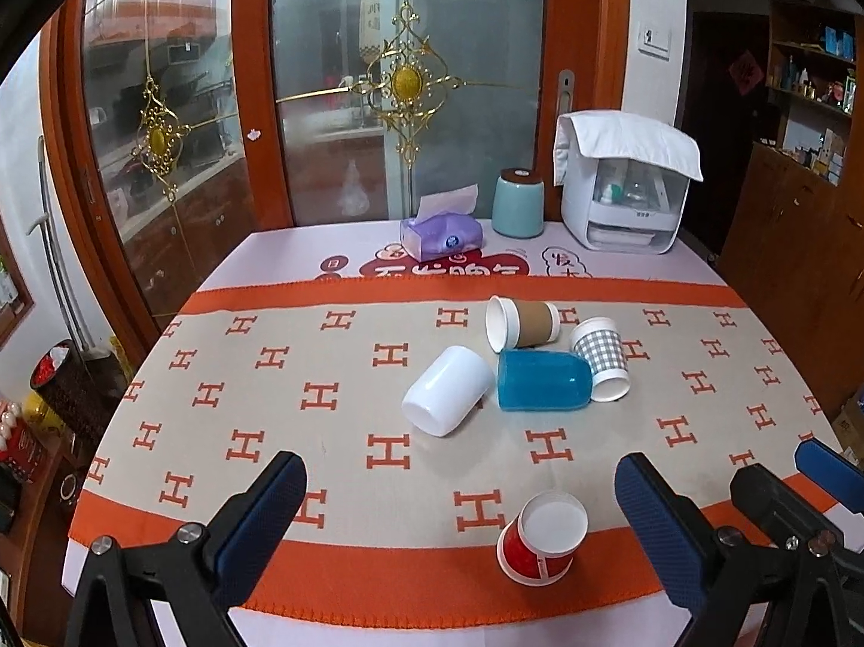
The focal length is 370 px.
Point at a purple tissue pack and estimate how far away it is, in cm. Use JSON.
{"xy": [446, 233], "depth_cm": 65.7}
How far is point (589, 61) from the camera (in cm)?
58.2
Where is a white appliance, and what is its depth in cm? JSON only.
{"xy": [625, 169], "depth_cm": 61.9}
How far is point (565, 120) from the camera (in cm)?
60.8
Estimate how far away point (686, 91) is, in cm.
209.4
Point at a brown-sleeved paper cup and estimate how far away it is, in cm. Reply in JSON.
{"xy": [512, 322], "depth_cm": 45.0}
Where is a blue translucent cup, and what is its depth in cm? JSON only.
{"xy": [533, 379], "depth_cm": 38.8}
